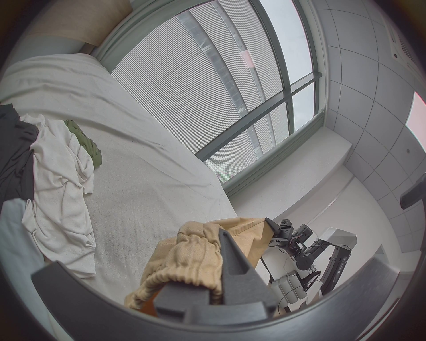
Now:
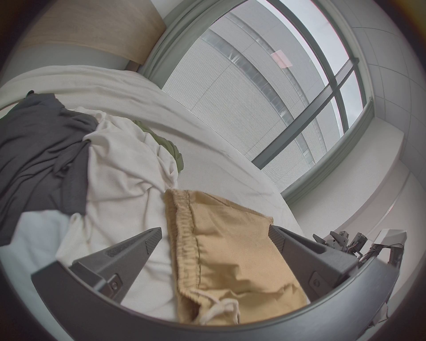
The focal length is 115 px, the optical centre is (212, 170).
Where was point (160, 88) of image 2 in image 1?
[109, 72]
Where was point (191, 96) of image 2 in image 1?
[140, 84]
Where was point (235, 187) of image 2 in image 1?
[156, 179]
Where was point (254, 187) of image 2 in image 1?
[184, 179]
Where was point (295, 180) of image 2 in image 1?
[237, 173]
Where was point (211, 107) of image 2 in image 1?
[159, 96]
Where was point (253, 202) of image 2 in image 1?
[175, 193]
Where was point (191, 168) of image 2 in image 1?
[111, 162]
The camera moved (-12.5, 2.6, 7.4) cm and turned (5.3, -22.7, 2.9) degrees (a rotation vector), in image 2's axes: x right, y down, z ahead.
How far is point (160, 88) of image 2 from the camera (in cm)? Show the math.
Same point in image 1: (109, 72)
Lens distortion: too large to triangulate
Depth by eye ≈ 80.2 cm
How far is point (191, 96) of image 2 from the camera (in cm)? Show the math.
Same point in image 1: (140, 84)
Lens distortion: too large to triangulate
Depth by eye ≈ 96.6 cm
